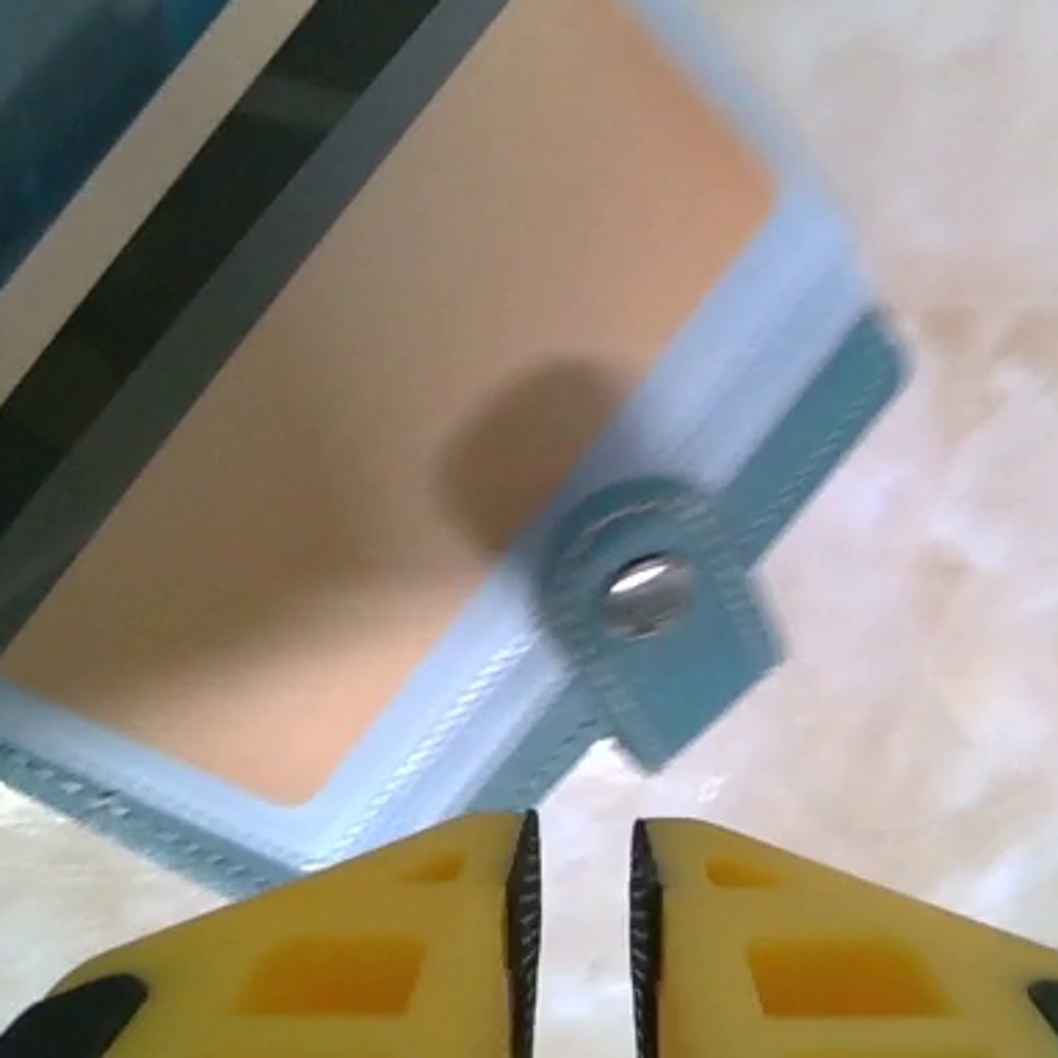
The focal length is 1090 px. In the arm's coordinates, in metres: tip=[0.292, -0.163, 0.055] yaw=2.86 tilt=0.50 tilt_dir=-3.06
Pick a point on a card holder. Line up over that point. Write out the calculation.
Card holder: pixel (722, 628)
Spot straight below the gripper: (453, 703)
Offset right in the picture ~ 0.028 m
Offset up in the picture ~ 0.009 m
Picture right, in the arm's axes = (cos(yaw), sin(yaw)) = (cos(2.86), sin(2.86)) = (-0.961, 0.278)
Picture up, in the arm's axes = (-sin(yaw), cos(yaw)) = (-0.278, -0.961)
Move = offset right * picture right + offset up * picture up = 0.028 * (-0.961, 0.278) + 0.009 * (-0.278, -0.961) = (-0.029, -0.001) m
Target = tip + move = (0.292, -0.163) + (-0.029, -0.001) = (0.263, -0.164) m
Length of the move = sqrt((-0.029)**2 + (-0.001)**2) = 0.029 m
Lined up to begin with (within 0.02 m)? 0.029 >= 0.02, so no
